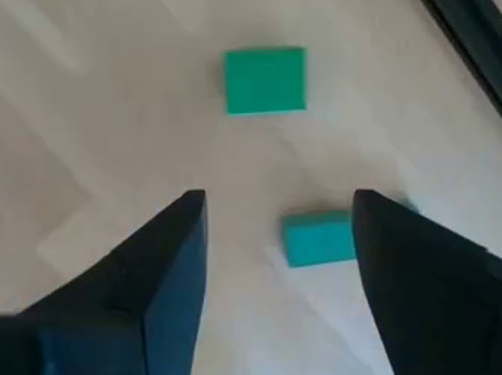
Query: Can you estimate how wide the green block seen at (265, 82) actually is? Report lengths in cm. A rough figure will do.
Result: Roughly 4 centimeters
